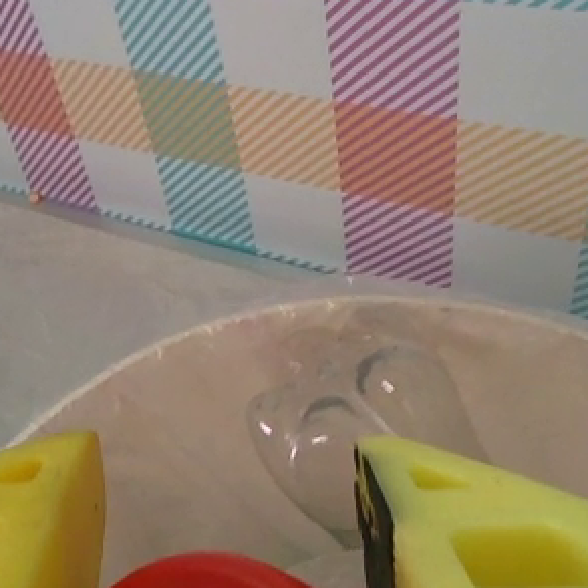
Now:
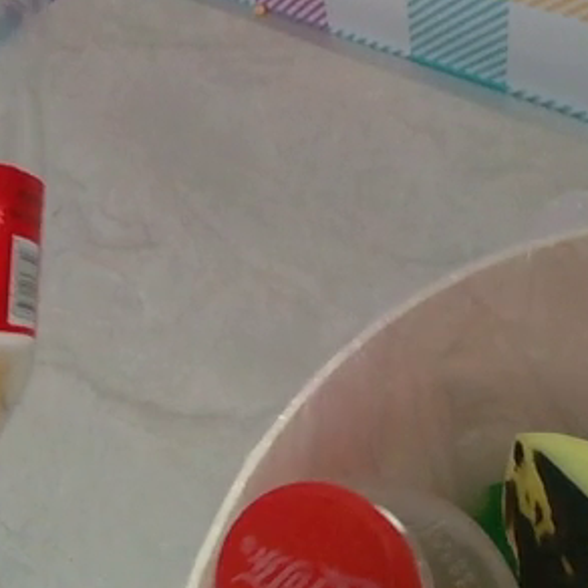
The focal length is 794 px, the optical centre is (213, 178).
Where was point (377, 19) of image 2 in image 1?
[138, 198]
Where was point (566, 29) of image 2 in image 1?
[291, 192]
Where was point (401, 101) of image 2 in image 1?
[163, 270]
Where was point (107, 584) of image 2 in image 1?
out of view
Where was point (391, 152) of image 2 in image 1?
[155, 317]
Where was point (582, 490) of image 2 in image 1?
on the gripper
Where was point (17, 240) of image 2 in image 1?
moved
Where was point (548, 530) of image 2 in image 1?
on the gripper
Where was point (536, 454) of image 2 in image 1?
on the gripper
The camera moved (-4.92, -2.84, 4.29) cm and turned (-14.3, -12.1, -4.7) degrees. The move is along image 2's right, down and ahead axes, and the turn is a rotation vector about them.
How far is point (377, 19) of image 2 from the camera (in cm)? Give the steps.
Match in image 1: (138, 198)
Lens distortion: small
Without the rotation = (138, 198) rotated by (14.3, 12.1, 4.7) degrees = (314, -3)
Parallax in x = 314 - 377 = -63 px
Pixels from centre = 314 - 213 = 101 px
Depth = (focal length * move right - pixels from centre * move ahead) / parallax = (794 * (-4.92) - 101 * 4.29) / (-63) = (-3906.48 - 433.29) / (-63) = -4339.77 / (-63) = 68.9 cm
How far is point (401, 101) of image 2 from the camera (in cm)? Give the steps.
Match in image 1: (163, 270)
Lens distortion: small
Without the rotation = (163, 270) rotated by (14.3, 12.1, 4.7) degrees = (333, 73)
Parallax in x = 333 - 401 = -68 px
Pixels from centre = 333 - 213 = 120 px
Depth = (focal length * move right - pixels from centre * move ahead) / parallax = (794 * (-4.92) - 120 * 4.29) / (-68) = (-3906.48 - 514.8) / (-68) = -4421.28 / (-68) = 65.0 cm
